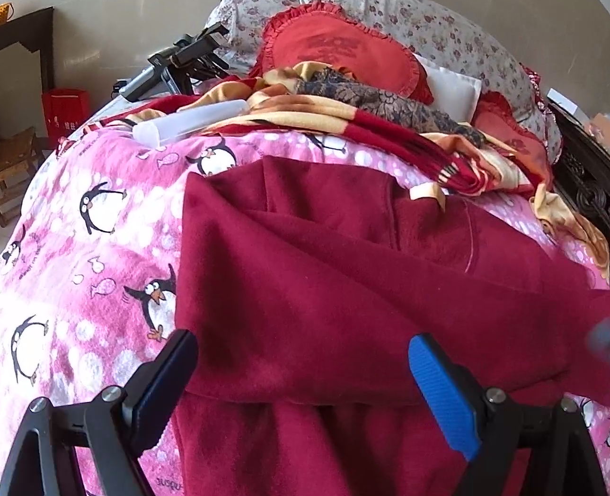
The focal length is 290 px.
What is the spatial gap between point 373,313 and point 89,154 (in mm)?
291

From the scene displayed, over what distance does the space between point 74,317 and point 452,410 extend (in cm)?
20.4

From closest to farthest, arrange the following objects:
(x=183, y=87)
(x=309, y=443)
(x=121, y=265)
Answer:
(x=309, y=443)
(x=121, y=265)
(x=183, y=87)

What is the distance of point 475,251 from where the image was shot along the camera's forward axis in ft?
0.782

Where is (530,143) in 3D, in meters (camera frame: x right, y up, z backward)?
(0.737, 0.346, -0.692)

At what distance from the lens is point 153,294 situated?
0.173 m

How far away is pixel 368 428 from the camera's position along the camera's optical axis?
0.156 m

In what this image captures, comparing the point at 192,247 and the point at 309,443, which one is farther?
the point at 192,247

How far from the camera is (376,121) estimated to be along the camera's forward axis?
0.295 metres

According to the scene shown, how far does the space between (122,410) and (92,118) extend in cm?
56.0

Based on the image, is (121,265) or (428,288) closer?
(121,265)

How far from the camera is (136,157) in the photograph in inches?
8.76

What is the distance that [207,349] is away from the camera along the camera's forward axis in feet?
0.472

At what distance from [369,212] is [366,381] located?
0.127 metres

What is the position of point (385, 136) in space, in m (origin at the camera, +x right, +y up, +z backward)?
(0.092, 0.126, -0.303)

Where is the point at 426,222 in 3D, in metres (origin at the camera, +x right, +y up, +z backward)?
(0.106, 0.023, -0.236)

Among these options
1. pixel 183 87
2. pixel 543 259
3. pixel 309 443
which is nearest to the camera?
pixel 309 443

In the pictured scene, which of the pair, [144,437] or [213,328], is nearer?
[144,437]

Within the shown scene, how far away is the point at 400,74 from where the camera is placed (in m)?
0.525

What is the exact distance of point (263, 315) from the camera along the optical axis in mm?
166

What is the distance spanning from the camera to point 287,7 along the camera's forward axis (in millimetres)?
584

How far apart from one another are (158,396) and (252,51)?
0.812 metres

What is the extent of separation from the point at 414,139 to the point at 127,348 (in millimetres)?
338
